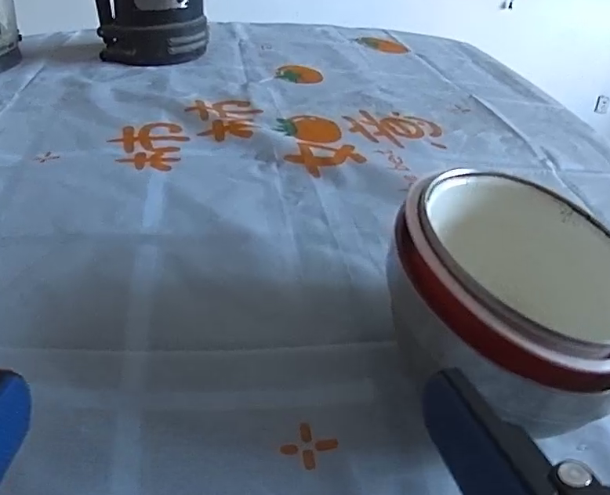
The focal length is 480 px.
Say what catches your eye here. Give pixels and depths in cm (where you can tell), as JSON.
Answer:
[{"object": "nested bowls", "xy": [525, 305]}, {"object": "counter", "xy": [161, 266], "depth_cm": 24.0}]

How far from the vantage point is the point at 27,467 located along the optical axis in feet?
0.464

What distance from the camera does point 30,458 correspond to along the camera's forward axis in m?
0.145

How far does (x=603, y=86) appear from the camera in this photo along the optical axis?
6.782 ft

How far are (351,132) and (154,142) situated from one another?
162mm

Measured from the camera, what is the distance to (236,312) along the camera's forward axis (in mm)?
222

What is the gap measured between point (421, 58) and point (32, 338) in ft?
2.030

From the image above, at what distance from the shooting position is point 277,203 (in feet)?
0.975

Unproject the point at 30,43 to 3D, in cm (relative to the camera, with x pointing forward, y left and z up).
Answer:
(58.1, 39.9, 30.8)

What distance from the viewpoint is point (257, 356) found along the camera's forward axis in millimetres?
204

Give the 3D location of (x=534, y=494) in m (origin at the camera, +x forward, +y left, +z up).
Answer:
(0.069, -0.042, -0.042)

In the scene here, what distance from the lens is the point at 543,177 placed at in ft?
1.254

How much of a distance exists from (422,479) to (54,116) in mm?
398

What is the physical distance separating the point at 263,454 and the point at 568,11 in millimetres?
2397

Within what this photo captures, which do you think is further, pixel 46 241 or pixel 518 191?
pixel 46 241

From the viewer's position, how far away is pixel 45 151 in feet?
1.057

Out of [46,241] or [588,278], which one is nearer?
[588,278]
